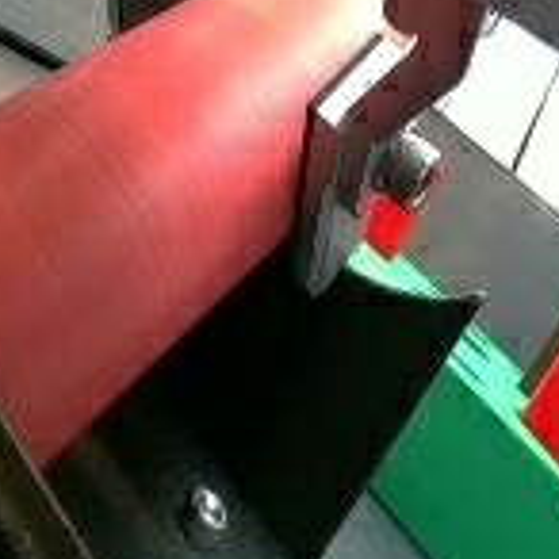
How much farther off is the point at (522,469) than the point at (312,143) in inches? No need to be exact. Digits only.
4
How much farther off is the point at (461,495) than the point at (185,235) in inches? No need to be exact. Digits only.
5
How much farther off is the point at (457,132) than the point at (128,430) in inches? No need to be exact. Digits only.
17
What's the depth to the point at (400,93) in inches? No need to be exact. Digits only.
4
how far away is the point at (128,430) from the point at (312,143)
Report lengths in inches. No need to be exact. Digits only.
3
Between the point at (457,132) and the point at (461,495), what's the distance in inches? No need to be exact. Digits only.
16
